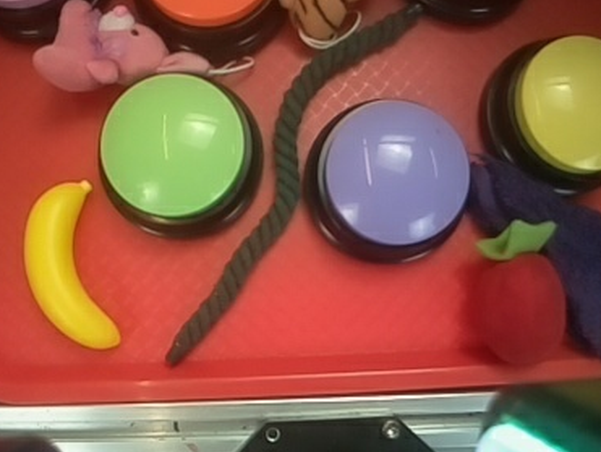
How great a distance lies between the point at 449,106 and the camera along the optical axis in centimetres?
31.3

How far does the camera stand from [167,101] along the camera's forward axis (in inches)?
10.71

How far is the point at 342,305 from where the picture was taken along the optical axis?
0.971 ft

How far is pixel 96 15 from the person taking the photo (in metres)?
0.283

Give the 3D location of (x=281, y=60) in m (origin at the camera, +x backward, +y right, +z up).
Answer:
(-0.309, -0.011, 0.093)

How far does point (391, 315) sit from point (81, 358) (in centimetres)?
17.4

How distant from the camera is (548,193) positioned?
294 mm

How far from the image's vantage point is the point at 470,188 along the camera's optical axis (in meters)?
0.299

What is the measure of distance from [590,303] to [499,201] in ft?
0.241

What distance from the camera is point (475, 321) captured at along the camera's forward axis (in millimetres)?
294

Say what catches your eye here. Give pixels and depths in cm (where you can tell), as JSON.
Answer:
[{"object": "yellow button", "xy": [582, 102], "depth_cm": 28.1}, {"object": "banana", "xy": [67, 263]}]

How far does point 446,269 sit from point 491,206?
1.66 inches

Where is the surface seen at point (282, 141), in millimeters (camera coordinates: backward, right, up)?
(-300, -10, 47)

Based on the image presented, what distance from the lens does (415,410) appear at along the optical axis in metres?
0.283

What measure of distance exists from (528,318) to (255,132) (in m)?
0.169
